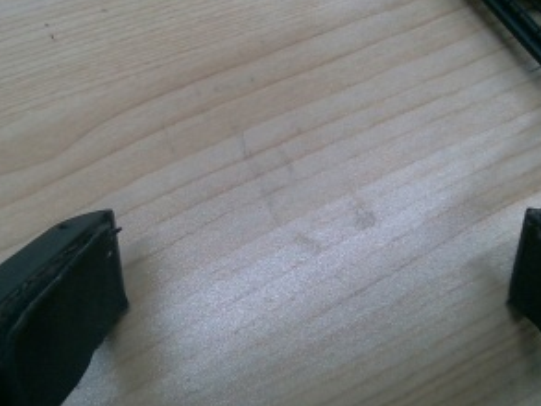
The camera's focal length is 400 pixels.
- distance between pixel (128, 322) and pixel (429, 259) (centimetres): 7.5
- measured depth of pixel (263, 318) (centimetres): 9.4
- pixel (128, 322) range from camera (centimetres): 9.4
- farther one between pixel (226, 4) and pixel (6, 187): pixel (226, 4)
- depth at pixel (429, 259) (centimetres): 9.9
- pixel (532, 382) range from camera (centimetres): 8.9
